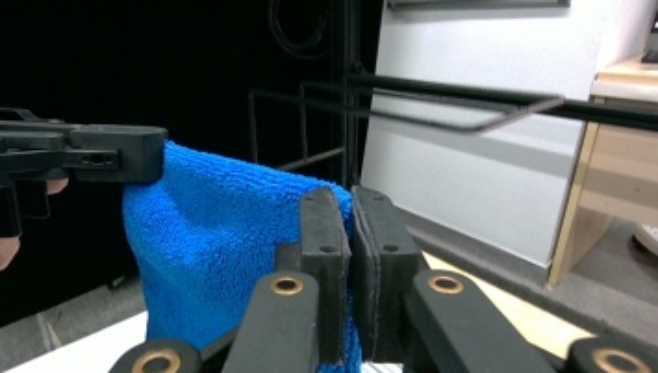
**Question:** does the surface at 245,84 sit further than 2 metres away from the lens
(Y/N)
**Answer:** N

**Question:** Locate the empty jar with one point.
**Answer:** empty jar not found

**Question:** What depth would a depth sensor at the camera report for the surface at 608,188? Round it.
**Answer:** 1.3 metres

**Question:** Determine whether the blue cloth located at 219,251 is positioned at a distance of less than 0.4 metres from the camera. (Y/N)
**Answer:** Y

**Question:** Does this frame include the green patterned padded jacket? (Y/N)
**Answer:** N

